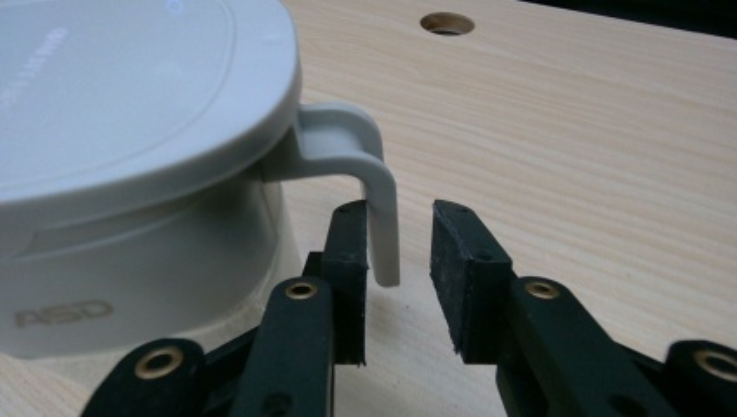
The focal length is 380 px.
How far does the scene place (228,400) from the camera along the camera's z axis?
6.2 centimetres

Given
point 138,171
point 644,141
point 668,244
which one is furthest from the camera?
point 644,141

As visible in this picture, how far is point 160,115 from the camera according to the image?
64 mm

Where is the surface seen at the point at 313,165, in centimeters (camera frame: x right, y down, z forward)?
(-1.3, -1.0, 8.8)

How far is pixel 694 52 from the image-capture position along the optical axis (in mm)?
306

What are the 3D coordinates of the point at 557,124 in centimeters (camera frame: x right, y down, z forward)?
(12.3, -5.5, 24.5)

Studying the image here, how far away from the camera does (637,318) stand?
15.9 centimetres

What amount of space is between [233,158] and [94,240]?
0.035 meters

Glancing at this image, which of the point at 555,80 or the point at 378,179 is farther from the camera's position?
the point at 555,80

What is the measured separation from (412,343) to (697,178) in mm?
193

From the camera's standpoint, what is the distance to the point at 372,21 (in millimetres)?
346

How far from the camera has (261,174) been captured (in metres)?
0.085

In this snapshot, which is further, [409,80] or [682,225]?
[409,80]

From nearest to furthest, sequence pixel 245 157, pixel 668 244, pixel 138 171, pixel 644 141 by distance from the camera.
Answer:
1. pixel 138 171
2. pixel 245 157
3. pixel 668 244
4. pixel 644 141

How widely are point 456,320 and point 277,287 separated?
0.039m

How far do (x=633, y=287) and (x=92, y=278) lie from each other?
201 mm

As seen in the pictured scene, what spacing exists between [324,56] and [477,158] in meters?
0.158

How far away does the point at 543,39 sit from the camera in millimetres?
323

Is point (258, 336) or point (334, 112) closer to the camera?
point (258, 336)

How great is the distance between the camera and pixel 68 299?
88mm

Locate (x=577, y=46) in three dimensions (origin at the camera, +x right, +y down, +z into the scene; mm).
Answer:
(176, -136, 314)

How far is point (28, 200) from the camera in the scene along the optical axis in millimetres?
64

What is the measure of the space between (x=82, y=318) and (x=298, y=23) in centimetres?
32.0
